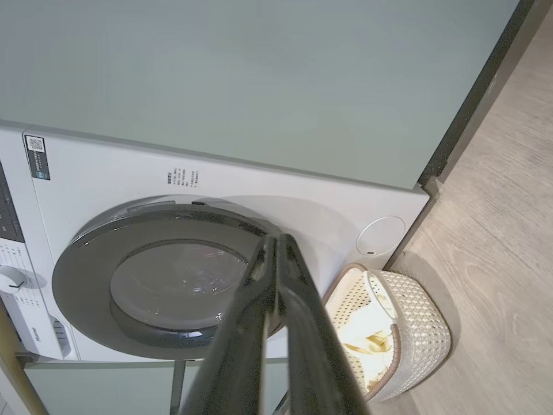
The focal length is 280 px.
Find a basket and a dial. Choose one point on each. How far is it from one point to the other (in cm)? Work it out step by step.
Basket: pixel (404, 312), depth ≈ 49.1 cm
Dial: pixel (7, 278), depth ≈ 47.8 cm
Gap across the image ≈ 70.2 cm
Depth gap = 49.1 − 47.8 = 1.3 cm
Total distance = √(gap across the image² + depth gap²) = √(70.2² + 1.3²) = 70.2 cm
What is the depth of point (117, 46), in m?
0.328
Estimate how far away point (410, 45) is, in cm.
39.6
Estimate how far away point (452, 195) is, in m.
0.562
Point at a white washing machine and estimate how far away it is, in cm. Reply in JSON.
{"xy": [120, 225], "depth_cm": 43.2}
